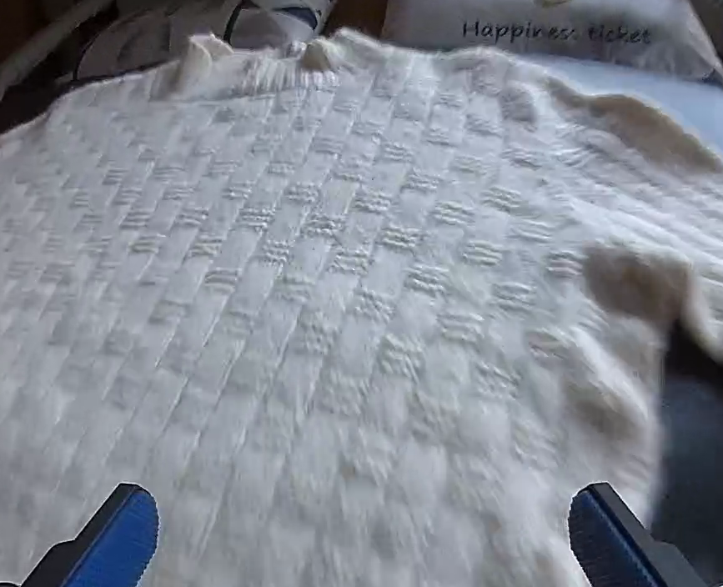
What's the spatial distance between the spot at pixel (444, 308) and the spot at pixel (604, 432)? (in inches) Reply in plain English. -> Roughly 2.7 inches.
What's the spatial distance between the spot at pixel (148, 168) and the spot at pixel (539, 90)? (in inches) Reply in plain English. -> Roughly 8.8 inches.
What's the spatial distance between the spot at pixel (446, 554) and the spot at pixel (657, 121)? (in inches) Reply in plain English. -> Roughly 9.1 inches.
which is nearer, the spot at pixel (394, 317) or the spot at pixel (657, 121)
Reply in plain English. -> The spot at pixel (394, 317) sits closer.
